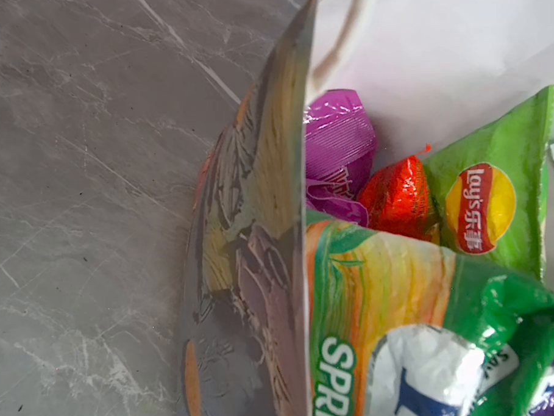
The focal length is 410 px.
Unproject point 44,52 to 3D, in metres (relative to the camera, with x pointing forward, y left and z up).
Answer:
(0.352, 0.184, 0.116)

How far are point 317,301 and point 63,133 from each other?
0.949 ft

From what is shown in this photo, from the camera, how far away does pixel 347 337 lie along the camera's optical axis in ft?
0.378

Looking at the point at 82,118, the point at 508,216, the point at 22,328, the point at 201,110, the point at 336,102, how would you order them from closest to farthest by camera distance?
the point at 508,216
the point at 336,102
the point at 22,328
the point at 82,118
the point at 201,110

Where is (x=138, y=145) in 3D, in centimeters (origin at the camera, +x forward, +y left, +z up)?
(35.1, 11.2, 4.7)

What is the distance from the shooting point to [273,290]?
0.107 meters

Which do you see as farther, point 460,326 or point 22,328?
point 22,328

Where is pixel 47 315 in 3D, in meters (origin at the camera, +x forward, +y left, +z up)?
(0.303, 0.161, -0.072)

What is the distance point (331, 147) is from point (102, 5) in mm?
260

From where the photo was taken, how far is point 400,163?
207 mm

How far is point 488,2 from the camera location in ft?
0.526

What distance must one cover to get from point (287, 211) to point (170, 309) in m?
0.253

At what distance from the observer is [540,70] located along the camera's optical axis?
166 millimetres

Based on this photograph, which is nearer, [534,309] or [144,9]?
[534,309]

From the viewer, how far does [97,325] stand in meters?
0.309

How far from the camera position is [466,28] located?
175 mm

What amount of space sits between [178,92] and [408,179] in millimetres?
240

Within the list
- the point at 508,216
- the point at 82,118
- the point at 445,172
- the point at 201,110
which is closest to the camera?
the point at 508,216

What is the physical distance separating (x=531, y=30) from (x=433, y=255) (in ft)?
0.363

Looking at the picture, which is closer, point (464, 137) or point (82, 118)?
point (464, 137)

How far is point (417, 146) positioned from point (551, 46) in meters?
0.087

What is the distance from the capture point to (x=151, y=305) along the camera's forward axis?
1.052ft

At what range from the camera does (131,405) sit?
30.0 centimetres
